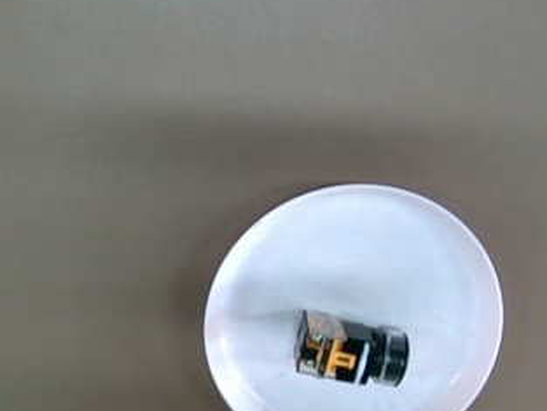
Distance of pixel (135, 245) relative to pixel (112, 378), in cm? 9.0 cm
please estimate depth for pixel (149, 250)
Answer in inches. 16.3 in
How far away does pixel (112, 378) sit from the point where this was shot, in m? 0.430 m
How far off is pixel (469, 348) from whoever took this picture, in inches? 16.8 in
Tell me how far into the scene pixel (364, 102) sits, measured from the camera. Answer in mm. 396 mm
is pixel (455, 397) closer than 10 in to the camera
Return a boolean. False
